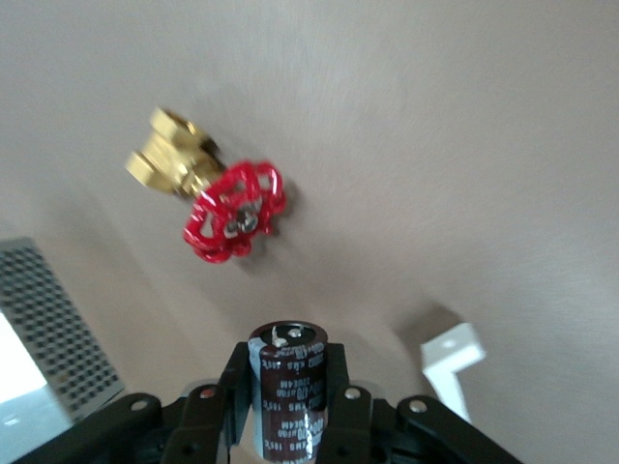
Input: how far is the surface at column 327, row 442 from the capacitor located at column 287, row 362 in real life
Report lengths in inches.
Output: ~1.8 in
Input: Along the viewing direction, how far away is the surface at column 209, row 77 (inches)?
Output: ~7.3 in
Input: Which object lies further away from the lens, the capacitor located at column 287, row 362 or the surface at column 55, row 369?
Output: The surface at column 55, row 369
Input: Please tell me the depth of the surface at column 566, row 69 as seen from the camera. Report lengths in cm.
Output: ~15.7 cm
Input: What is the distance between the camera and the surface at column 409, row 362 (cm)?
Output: ~18.8 cm
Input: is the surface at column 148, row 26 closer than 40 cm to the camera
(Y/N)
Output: Y
